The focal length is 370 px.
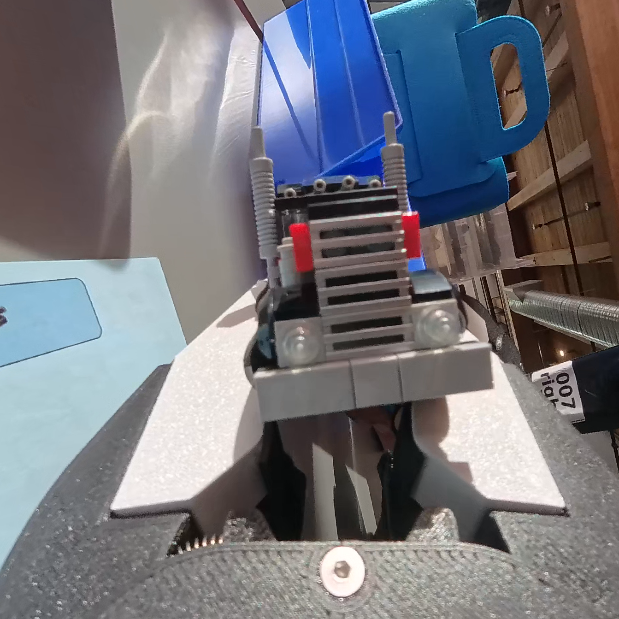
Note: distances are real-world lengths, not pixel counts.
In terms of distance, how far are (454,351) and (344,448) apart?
265 mm

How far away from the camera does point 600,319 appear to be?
334.7 cm

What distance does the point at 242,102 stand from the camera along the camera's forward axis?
0.914 ft

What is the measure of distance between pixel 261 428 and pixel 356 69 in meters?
0.269

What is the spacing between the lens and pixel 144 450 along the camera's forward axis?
0.073m

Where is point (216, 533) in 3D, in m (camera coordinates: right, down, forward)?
(-0.016, 0.040, 0.067)

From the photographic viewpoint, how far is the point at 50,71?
118 mm

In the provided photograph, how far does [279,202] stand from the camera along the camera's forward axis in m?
0.097

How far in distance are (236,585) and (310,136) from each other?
251 mm

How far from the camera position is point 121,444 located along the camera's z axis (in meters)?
0.075

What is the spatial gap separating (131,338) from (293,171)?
159 millimetres

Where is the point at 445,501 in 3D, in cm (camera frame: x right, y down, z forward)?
(2.5, 3.5, 6.5)

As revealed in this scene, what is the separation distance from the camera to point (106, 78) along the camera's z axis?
0.141 metres

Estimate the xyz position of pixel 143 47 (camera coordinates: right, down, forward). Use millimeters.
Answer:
(-70, -112, 170)

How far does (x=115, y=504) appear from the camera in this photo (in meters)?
0.065

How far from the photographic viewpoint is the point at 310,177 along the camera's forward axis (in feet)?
0.738
